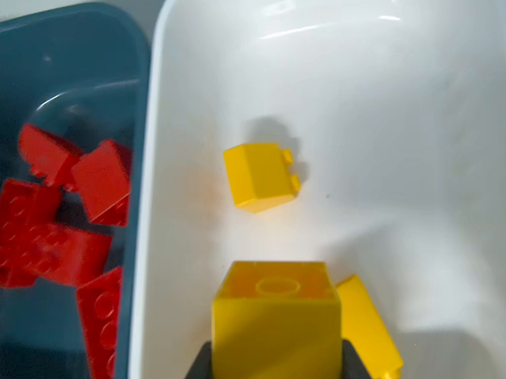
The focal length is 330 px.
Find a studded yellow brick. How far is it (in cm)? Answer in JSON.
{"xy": [276, 303], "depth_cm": 7.4}
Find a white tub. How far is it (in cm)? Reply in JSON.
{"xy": [337, 41], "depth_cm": 21.6}
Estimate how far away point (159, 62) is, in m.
0.171
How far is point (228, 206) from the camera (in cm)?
20.9
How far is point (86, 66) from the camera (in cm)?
23.7
